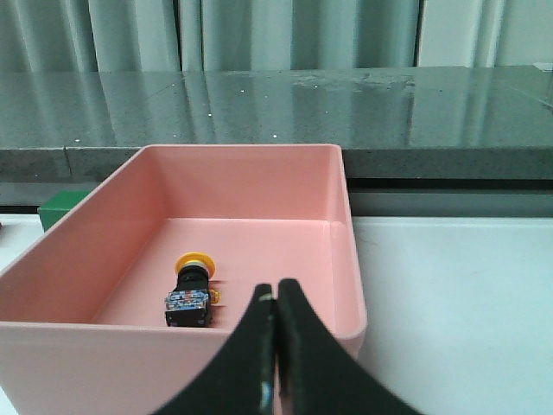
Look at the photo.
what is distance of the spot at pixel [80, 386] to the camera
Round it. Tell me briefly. The z-distance from the camera to the spot at pixel [80, 386] is 0.26 m.
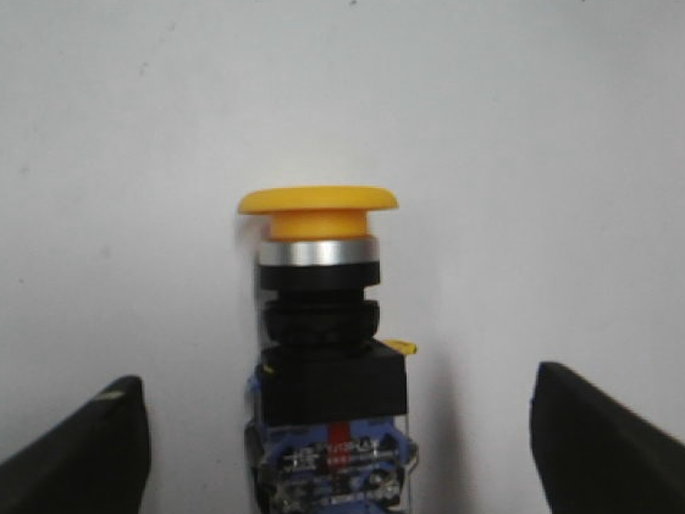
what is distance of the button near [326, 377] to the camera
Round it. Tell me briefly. The z-distance from the camera to the button near [326, 377] is 0.12 m.
